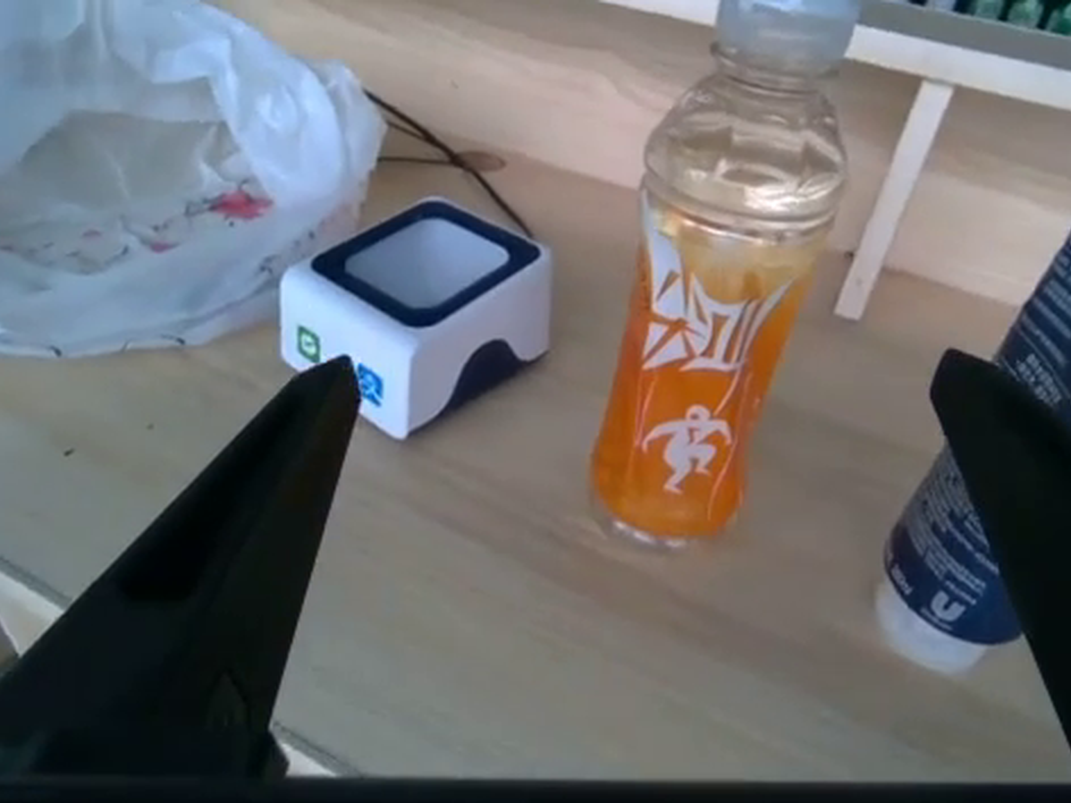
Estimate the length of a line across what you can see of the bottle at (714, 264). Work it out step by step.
Actual span ≈ 5.9 cm
Endpoints: (638, 252), (810, 281)
Span in the image = √((810 − 638)² + (281 − 252)²) = 174 px
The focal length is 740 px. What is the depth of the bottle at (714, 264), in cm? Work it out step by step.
Distance from the camera = focal length × actual span / span in the image = 740 × 5.9 / 174 = 25.1 cm
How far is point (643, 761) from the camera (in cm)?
25.4
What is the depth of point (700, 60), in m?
0.547
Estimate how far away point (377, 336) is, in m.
0.328
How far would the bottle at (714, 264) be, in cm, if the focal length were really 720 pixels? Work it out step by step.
Distance from the camera = focal length × actual span / span in the image = 720 × 5.9 / 174 = 24.4 cm
